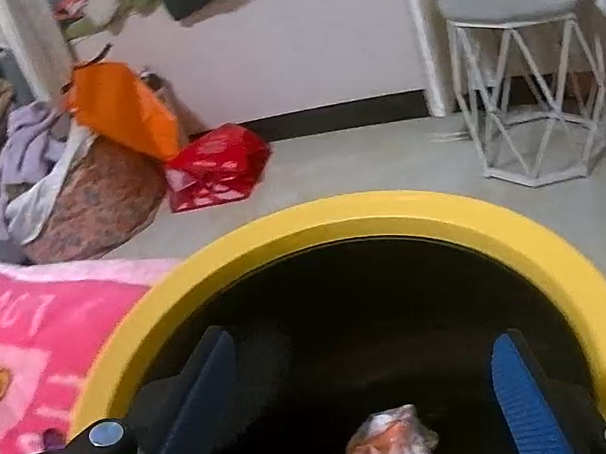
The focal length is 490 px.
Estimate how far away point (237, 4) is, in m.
1.405
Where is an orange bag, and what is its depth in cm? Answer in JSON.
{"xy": [111, 99], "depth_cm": 139.2}
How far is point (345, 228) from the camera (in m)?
0.294
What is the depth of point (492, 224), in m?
0.257
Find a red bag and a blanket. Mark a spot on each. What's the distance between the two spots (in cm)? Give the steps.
Red bag: pixel (220, 167), depth ≈ 150.0 cm
Blanket: pixel (5, 341), depth ≈ 34.8 cm
Difference across the image ≈ 30.2 cm
Depth difference = 150.0 - 34.8 = 115.2 cm
Distance = sqrt(difference across the image^2 + depth difference^2) = sqrt(30.2^2 + 115.2^2) = 119.1 cm
